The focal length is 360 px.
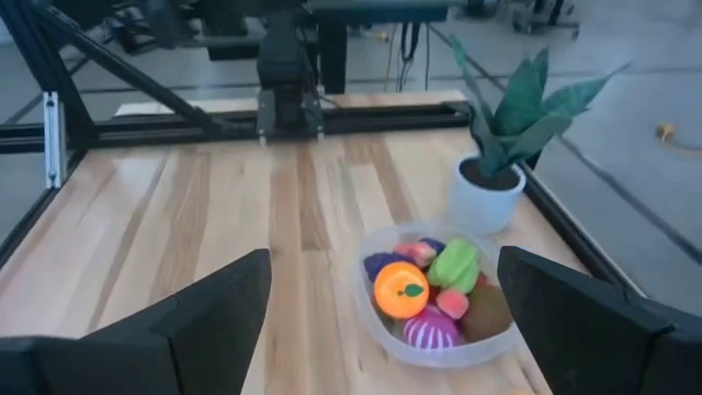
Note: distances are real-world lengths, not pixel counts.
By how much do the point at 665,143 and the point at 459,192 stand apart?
2817 millimetres

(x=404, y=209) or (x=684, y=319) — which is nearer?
(x=684, y=319)

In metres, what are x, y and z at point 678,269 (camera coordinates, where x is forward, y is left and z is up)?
(1.609, -1.484, -0.314)

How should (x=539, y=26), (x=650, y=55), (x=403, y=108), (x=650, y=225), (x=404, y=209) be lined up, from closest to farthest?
(x=404, y=209) → (x=403, y=108) → (x=650, y=225) → (x=650, y=55) → (x=539, y=26)

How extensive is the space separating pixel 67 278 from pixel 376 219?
0.39m

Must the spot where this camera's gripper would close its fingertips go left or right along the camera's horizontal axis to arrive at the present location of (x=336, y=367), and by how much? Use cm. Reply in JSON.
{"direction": "left", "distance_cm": 2.7}

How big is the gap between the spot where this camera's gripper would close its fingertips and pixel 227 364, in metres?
0.05

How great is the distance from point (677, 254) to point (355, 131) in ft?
6.12

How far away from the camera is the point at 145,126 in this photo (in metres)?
0.65

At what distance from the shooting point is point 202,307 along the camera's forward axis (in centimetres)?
6.8

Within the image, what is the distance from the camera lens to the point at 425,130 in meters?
0.71

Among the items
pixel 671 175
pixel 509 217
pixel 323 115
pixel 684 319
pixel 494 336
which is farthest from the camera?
pixel 671 175

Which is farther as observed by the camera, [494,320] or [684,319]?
[494,320]

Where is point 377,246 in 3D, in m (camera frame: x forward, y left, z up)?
(0.414, -0.029, -0.053)

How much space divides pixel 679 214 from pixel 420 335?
2.29 meters

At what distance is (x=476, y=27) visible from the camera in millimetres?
4187

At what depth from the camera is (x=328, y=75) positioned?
1.02 m

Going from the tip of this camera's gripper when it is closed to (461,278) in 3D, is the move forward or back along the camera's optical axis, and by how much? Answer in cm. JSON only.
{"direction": "forward", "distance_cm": 25.1}

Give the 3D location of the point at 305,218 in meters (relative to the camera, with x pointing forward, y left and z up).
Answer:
(0.506, 0.067, -0.026)

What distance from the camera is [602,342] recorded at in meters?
0.07

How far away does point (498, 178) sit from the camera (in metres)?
0.48

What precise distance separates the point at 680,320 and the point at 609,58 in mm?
4622

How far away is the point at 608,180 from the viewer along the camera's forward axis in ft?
6.85

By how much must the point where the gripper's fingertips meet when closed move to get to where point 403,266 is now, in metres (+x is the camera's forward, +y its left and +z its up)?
(0.234, -0.038, -0.045)

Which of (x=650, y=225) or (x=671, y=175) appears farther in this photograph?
(x=671, y=175)

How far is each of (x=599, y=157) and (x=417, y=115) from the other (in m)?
2.14

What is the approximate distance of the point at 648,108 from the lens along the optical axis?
2.81m
